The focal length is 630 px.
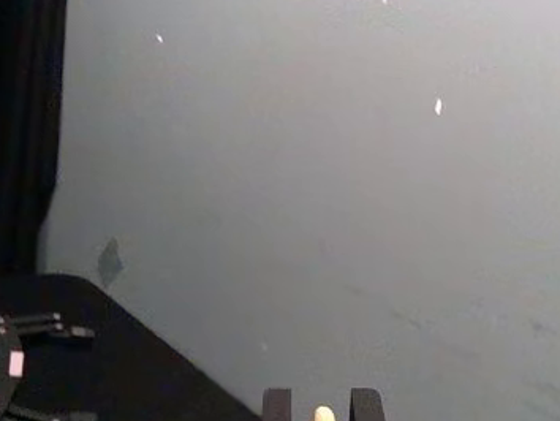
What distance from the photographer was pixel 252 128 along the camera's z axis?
0.682 metres

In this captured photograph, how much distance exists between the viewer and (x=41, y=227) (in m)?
1.081

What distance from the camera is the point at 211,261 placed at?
2.428 feet

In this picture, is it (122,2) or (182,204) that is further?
(122,2)

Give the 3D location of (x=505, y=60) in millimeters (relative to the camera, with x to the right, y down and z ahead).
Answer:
(172, -114, 471)

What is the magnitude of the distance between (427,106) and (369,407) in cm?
41.0

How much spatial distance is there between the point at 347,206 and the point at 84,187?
53.5cm

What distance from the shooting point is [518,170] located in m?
0.465

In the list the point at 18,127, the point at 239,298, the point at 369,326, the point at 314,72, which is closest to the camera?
the point at 369,326

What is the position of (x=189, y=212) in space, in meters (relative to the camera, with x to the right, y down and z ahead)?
(-0.111, 0.003, 0.770)

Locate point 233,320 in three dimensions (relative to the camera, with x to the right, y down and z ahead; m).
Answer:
(-0.053, 0.125, 0.713)

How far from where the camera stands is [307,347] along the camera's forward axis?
62.9 cm

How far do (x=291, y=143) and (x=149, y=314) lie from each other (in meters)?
0.346

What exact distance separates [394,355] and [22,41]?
0.754 metres

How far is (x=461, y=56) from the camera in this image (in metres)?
0.498

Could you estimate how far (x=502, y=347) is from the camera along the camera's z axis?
0.477 meters

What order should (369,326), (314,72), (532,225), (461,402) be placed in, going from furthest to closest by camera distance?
(314,72) > (369,326) > (461,402) > (532,225)

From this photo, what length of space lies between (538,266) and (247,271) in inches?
13.03

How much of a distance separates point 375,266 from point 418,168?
9.8cm

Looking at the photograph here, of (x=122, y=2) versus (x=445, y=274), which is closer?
(x=445, y=274)

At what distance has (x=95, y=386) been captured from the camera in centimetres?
67.1

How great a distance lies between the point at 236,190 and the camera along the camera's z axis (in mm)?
705

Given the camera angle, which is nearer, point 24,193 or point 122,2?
point 122,2
